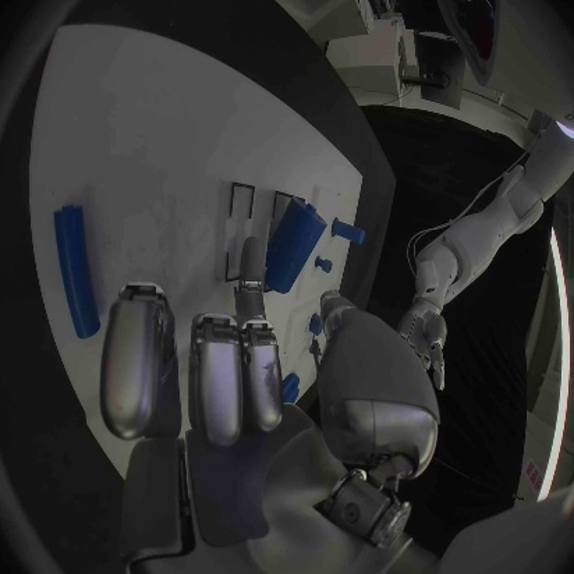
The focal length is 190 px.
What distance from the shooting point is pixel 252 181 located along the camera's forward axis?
5.49 inches

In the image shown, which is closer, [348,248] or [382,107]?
[348,248]

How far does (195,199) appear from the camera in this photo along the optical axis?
0.109 metres

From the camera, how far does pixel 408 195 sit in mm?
1146

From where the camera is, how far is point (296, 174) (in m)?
0.176

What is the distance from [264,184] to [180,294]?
3.79 inches

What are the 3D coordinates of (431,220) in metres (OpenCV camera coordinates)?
(1.027, -0.388, 1.089)

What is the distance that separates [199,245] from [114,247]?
0.056 meters

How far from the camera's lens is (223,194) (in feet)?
0.404

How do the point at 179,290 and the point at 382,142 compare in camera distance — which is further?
the point at 382,142

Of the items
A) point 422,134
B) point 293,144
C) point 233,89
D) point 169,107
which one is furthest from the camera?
point 422,134

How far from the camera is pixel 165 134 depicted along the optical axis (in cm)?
8.1

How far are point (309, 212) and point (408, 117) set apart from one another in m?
1.534

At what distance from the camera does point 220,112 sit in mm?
103

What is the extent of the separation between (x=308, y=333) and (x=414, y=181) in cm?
136.8

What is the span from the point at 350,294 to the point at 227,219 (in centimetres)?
38.5

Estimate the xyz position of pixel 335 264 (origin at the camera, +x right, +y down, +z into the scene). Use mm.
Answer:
(79, -31, 303)

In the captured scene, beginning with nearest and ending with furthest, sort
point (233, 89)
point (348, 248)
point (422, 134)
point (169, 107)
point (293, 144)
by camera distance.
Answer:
point (169, 107), point (233, 89), point (293, 144), point (348, 248), point (422, 134)

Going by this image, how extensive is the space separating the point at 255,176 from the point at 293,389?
25.7cm

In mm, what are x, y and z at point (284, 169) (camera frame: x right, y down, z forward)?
(-2, -88, 162)

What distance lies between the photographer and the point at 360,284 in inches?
19.99

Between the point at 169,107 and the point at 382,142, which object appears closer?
the point at 169,107

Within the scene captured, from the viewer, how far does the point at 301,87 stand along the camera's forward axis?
0.150 m
